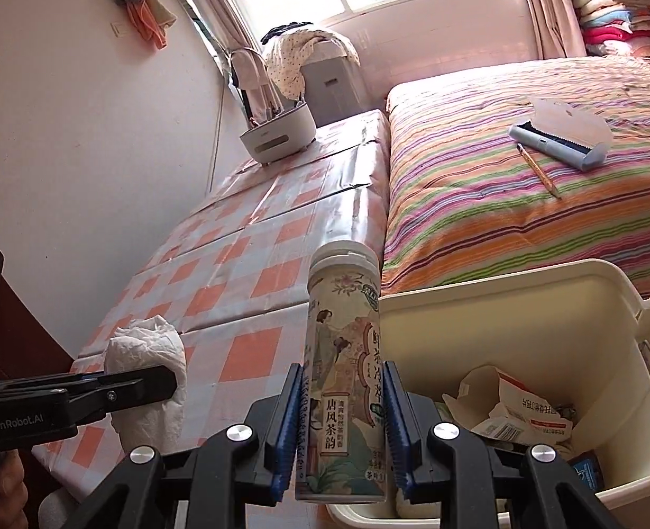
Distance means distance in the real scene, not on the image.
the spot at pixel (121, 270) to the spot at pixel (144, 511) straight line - 38.2 inches.
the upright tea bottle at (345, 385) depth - 3.8 inches.
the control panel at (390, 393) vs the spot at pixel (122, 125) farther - No control panel visible.
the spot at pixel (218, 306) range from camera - 14.8 inches.
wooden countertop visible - No.
